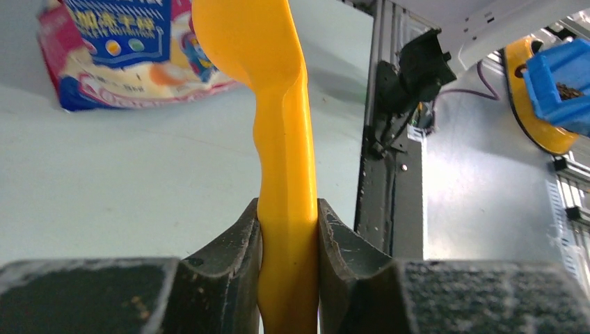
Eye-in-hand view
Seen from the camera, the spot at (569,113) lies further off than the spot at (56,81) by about 0.26 meters.
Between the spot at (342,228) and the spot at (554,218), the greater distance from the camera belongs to the spot at (554,218).
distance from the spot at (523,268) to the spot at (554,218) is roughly 0.79 meters
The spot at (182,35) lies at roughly 0.27 meters from the camera.
